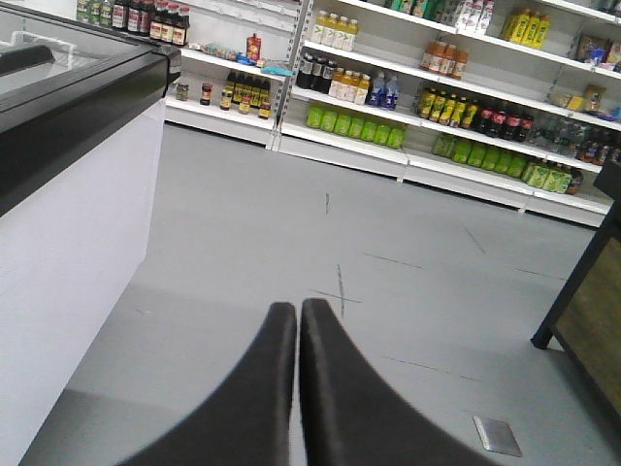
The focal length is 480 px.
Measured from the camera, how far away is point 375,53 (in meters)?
3.238

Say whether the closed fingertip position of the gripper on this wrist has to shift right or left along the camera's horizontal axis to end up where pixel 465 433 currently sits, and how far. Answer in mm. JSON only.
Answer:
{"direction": "right", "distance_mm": 463}

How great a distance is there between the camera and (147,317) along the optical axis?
1.425m

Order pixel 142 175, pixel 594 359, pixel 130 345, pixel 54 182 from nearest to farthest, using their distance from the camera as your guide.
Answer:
1. pixel 54 182
2. pixel 142 175
3. pixel 130 345
4. pixel 594 359

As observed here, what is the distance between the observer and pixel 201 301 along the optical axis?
5.102ft

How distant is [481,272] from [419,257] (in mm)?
311

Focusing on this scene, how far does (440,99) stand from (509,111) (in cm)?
52.7

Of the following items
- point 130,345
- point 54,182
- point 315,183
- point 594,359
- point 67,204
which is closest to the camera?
point 54,182

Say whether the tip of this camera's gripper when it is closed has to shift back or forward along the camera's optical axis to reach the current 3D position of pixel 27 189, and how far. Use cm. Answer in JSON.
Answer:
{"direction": "forward", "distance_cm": 32.9}

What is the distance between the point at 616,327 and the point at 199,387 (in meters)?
1.273

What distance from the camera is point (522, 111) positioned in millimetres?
3294

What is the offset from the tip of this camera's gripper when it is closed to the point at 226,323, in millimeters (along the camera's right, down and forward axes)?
(-225, 316, 1372)

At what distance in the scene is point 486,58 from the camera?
323.4 cm

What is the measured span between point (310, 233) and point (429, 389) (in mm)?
922

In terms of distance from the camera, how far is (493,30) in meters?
3.177

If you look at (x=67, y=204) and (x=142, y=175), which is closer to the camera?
(x=67, y=204)

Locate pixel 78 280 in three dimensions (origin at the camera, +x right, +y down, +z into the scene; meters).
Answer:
(-0.323, 0.099, 0.706)

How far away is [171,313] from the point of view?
1469 millimetres

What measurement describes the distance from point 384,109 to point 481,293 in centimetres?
150.5

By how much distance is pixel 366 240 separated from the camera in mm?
2290

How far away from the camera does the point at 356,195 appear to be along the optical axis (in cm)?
278.4

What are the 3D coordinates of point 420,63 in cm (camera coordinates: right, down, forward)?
(82.8, -101.4, 327.1)

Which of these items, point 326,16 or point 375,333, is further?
point 326,16

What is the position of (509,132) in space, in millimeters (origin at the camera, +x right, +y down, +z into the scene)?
(1430, -543, 3266)

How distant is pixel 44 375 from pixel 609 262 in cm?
165.3

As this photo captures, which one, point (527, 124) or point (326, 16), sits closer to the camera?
point (326, 16)

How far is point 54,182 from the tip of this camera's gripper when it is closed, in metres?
0.514
